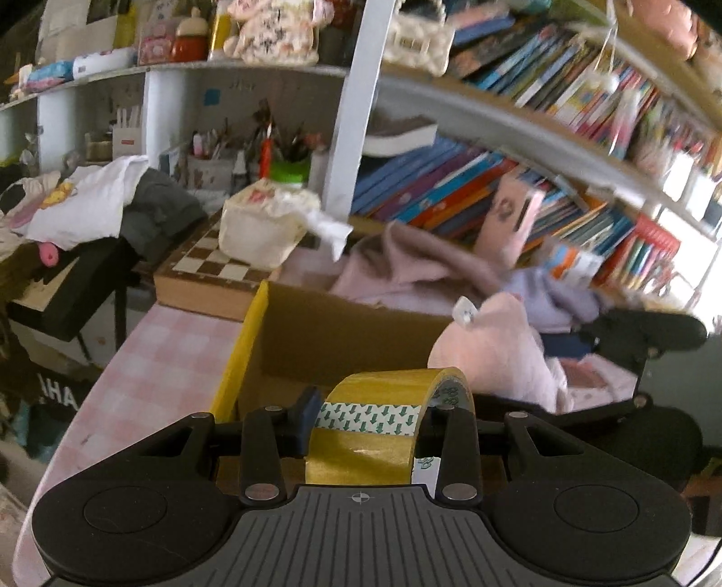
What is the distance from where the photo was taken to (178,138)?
1.999ft

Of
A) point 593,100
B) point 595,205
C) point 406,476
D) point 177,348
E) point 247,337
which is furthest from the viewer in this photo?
point 595,205

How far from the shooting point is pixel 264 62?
0.376m

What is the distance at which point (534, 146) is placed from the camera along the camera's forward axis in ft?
2.066

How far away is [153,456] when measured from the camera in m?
0.069

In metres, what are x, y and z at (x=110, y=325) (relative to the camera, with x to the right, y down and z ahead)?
(-0.725, 0.035, 0.774)

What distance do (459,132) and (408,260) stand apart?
0.393 meters

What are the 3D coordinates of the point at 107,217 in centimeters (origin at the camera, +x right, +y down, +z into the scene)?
(-38.3, -14.3, 38.4)

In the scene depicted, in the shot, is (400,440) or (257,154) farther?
(257,154)

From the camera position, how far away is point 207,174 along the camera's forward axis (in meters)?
0.619

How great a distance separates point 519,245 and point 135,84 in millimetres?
1006

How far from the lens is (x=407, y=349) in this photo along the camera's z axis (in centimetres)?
30.6

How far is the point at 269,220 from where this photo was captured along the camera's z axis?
0.363 m

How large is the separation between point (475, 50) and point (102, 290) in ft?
2.289

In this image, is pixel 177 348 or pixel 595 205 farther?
pixel 595 205

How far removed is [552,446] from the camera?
0.075 meters

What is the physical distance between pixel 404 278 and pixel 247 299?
0.712ft

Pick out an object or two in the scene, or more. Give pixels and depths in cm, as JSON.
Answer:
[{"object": "yellow tape roll", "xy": [379, 416], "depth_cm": 10.5}, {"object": "yellow box", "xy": [239, 356], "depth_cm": 20.4}, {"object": "pink checked desk", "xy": [150, 375], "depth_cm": 29.7}]
